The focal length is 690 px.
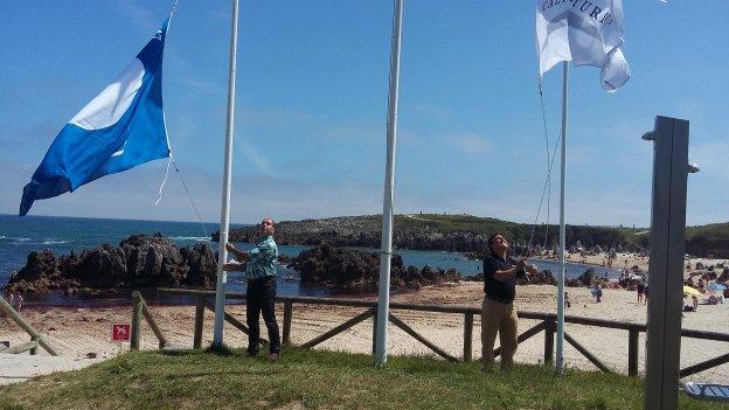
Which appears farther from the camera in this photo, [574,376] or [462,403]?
[574,376]

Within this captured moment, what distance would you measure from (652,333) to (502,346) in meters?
5.07

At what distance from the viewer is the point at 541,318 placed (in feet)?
35.8

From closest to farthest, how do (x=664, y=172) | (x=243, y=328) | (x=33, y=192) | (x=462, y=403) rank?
1. (x=664, y=172)
2. (x=462, y=403)
3. (x=33, y=192)
4. (x=243, y=328)

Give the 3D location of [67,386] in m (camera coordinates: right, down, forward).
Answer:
(-3.46, 2.11, 8.02)

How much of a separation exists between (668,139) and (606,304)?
128 feet

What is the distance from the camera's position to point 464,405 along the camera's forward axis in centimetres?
662

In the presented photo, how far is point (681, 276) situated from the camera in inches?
177

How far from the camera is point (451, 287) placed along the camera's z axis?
167 ft

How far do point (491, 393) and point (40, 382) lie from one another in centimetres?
548

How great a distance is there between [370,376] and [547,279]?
52.6m

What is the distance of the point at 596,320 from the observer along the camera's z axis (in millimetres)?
10539

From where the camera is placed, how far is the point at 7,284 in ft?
140

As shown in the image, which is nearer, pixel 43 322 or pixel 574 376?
pixel 574 376

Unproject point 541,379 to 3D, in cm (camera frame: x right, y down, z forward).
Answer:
(212, 209, 827)

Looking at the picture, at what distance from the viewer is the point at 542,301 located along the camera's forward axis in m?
40.8

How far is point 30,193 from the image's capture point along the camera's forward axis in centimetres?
907

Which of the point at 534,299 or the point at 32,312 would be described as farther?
the point at 534,299

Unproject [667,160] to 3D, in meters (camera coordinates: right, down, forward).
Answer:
(1.98, -0.29, 4.50)

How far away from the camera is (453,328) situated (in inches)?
1016

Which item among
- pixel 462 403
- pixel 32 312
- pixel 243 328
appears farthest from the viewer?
pixel 32 312

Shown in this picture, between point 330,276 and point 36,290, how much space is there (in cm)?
2161

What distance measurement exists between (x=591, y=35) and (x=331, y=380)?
5.64m
